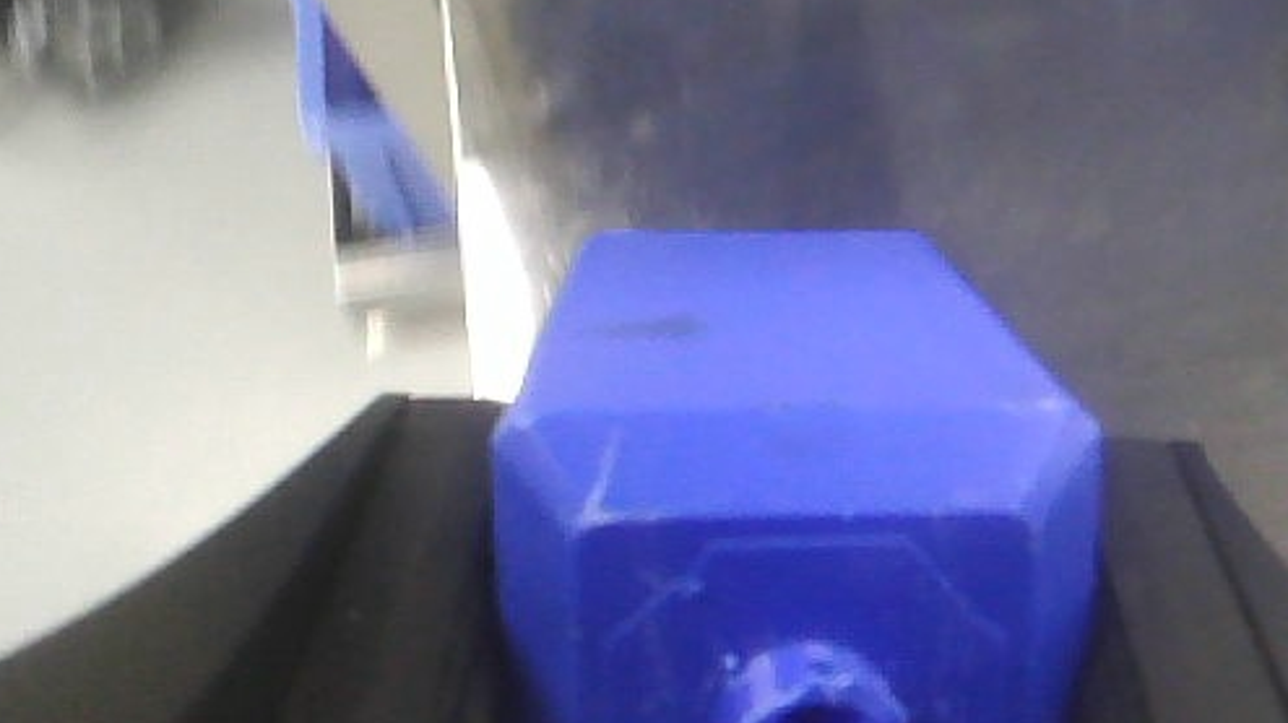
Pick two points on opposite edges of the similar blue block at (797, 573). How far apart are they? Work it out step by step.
Real size ≈ 4.1 cm
Endpoints: (498, 573), (1094, 573)
Size in the image = 1094 − 498 = 596 px
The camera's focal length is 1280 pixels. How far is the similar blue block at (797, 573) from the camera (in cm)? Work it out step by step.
Depth = focal length × real size ÷ size in the image = 1280 × 4.1 ÷ 596 = 8.8 cm
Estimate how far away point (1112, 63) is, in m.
0.419
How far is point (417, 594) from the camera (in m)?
0.087
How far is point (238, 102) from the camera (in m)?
1.437
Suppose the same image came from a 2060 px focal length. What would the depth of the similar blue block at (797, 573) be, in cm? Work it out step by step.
Depth = focal length × real size ÷ size in the image = 2060 × 4.1 ÷ 596 = 14.2 cm
